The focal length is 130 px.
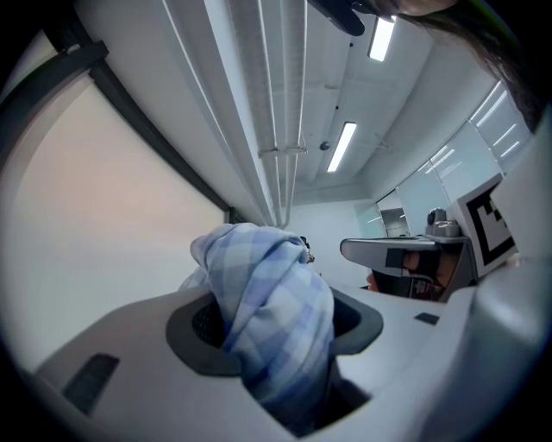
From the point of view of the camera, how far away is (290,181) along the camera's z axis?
59.95 inches

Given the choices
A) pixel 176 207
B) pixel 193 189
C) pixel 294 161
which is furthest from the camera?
pixel 294 161

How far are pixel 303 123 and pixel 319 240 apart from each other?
2617mm

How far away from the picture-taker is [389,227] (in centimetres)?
287.4

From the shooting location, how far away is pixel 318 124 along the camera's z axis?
1.999 meters

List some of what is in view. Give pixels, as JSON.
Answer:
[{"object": "cloth", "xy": [271, 310]}]

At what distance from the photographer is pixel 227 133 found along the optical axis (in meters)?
0.819

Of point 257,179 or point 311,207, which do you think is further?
point 311,207

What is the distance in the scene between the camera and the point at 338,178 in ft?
11.865

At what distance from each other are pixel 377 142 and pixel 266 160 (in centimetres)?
313.8

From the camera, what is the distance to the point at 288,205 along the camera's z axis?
2.216 metres

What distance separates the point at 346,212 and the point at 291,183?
2424mm

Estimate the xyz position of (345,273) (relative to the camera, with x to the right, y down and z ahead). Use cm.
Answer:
(169.5, 132.4, 283.3)

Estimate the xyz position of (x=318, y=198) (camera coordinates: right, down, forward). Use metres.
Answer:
(1.189, -0.563, 3.508)

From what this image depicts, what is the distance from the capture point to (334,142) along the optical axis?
8.290 ft

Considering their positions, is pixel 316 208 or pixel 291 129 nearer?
pixel 291 129

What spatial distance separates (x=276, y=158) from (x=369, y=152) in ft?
10.094

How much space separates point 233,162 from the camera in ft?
3.044
